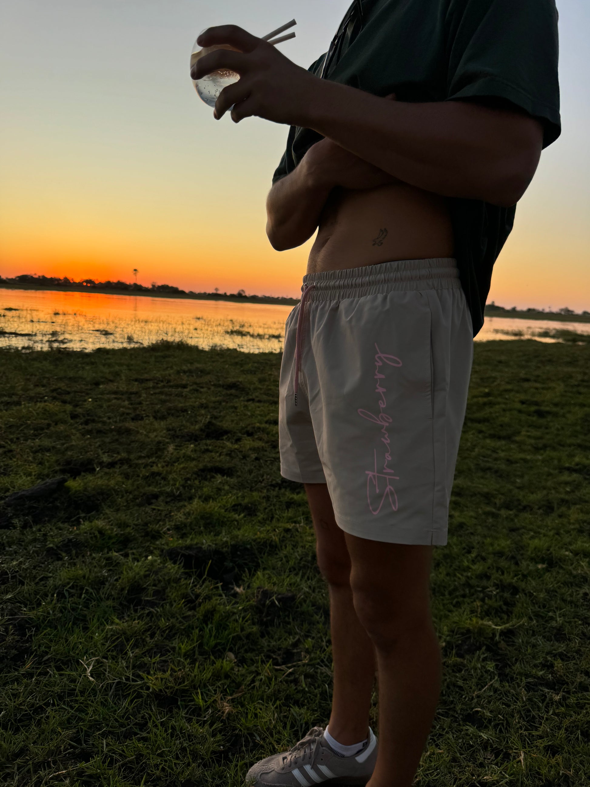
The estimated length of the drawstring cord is 190 millimetres.
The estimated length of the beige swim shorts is 364 millimetres.
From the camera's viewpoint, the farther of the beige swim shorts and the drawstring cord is the drawstring cord.
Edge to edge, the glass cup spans 85 millimetres.
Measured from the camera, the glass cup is 808 millimetres away.
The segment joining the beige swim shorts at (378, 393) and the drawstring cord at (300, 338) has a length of 198 millimetres.
